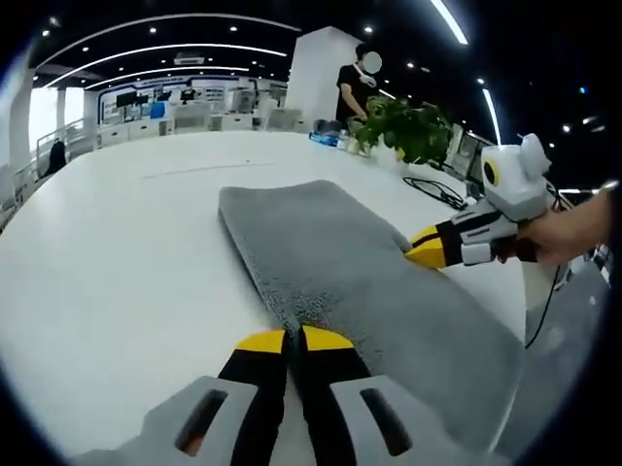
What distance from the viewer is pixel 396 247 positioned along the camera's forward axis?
20.3 centimetres

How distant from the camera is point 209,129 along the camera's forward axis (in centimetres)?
218.4

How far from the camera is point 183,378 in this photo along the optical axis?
8.1cm

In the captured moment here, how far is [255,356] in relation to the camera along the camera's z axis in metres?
0.08

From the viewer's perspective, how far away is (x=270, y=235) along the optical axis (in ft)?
0.59

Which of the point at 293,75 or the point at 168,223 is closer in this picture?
the point at 168,223

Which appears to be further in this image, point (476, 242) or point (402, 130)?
point (402, 130)

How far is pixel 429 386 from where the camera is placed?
86 millimetres

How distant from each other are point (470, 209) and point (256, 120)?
9.306 feet

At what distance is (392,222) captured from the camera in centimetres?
29.8

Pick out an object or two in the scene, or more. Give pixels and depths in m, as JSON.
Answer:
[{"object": "grey towel", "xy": [340, 277], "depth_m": 0.155}, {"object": "leafy plant", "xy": [408, 126], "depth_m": 0.541}, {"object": "person", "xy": [355, 87], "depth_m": 1.267}]

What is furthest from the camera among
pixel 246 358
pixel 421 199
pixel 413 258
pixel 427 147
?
pixel 427 147

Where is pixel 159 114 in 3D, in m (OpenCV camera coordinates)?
(-2.153, -1.837, 2.143)

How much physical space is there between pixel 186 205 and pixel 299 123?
2834 mm

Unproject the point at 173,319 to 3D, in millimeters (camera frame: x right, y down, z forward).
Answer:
(-88, 58, 112)

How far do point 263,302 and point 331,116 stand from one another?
3.24 metres

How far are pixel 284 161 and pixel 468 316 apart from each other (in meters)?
0.47

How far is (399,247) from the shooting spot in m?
0.21
